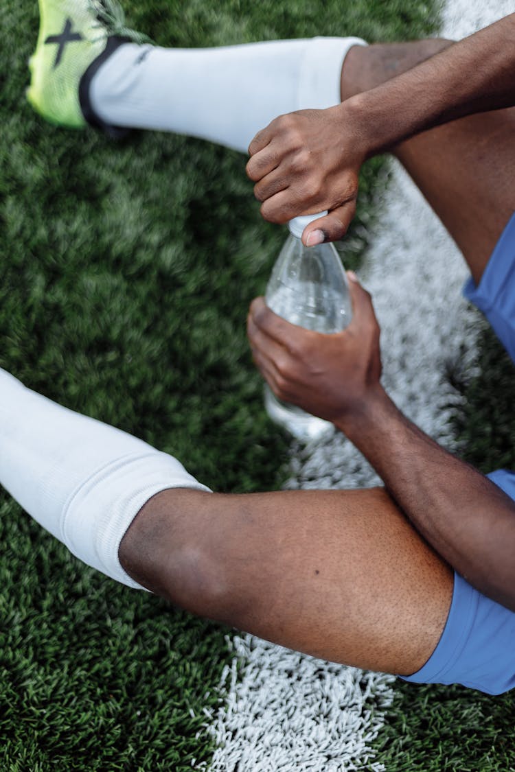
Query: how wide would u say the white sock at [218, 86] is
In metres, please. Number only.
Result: 0.106
